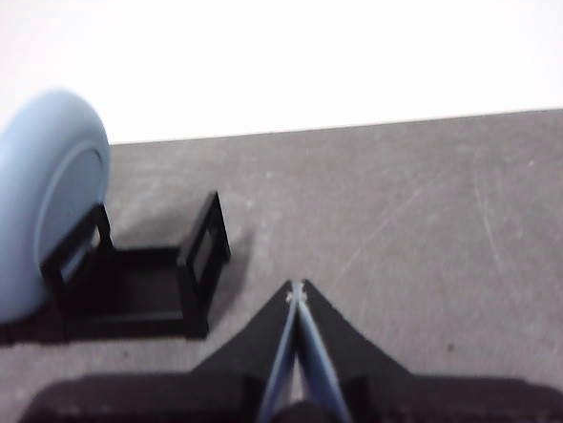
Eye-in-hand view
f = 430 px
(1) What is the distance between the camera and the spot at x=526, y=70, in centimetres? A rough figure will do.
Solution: Its depth is about 72 cm.
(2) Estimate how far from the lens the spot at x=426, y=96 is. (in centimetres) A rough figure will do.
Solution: Close to 76 cm.
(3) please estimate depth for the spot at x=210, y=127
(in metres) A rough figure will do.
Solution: Its depth is about 0.82 m.
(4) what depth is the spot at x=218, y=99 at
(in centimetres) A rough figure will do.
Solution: Around 79 cm.
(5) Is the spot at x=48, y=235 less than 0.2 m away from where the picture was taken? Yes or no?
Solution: no
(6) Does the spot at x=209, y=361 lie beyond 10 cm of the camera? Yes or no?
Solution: no
